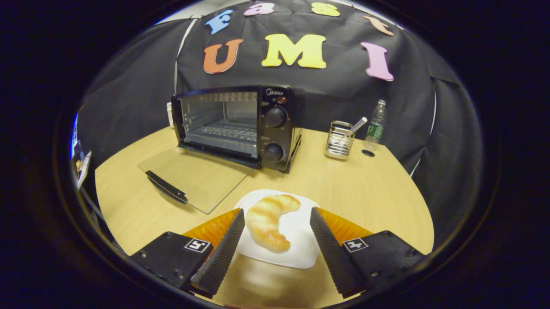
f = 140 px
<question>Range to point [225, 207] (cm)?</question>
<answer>roughly 20.1 cm</answer>
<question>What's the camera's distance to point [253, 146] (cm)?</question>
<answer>roughly 30.6 cm</answer>
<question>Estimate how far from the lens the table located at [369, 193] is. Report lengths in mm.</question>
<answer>roughly 237 mm</answer>
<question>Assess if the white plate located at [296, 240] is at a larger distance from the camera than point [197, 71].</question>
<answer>no</answer>
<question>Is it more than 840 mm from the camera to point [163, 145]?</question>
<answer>no</answer>
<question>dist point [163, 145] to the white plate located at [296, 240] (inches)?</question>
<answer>roughly 20.7 in</answer>
